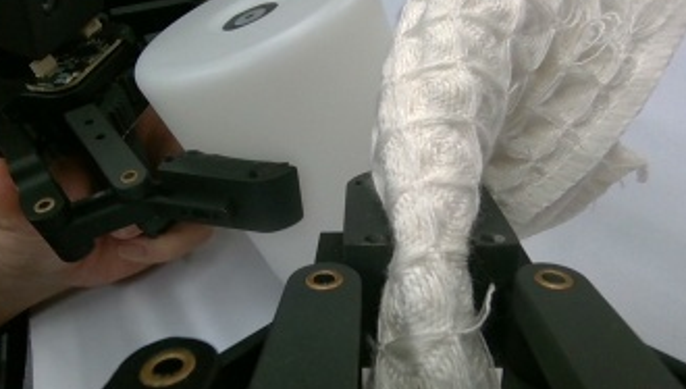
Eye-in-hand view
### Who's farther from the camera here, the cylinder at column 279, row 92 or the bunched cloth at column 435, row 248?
The cylinder

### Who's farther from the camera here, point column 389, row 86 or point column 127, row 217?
Point column 127, row 217

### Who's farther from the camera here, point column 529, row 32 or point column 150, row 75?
Point column 150, row 75

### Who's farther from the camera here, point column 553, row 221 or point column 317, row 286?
Point column 553, row 221

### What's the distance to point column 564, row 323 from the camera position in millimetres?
About 59 millimetres

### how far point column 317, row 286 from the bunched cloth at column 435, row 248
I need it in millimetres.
About 21 millimetres

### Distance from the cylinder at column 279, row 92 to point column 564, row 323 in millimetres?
About 107 millimetres

